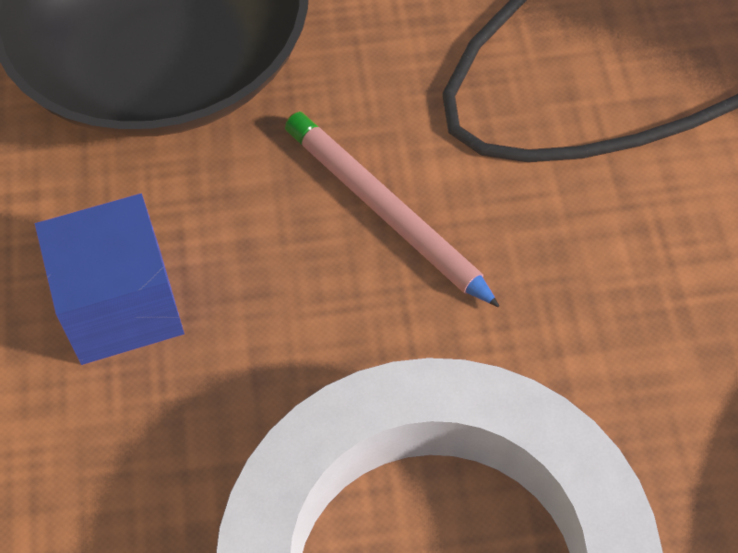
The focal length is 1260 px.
Determine whether pixel [116, 52] is positioned farther from the camera than pixel [256, 489].
yes
Determine the distance from the pen at [389, 207] to pixel [83, 199]. [inches] No need to be exact. Reply in plain English.
In the real scene, the pen at [389, 207] and pixel [83, 199] are separated by 4 in, point to point.
What distance is the pen at [389, 207] from the camera at, in inches? No need to be exact. Reply in plain English.
From the look of it, the pen at [389, 207] is 15 in from the camera.
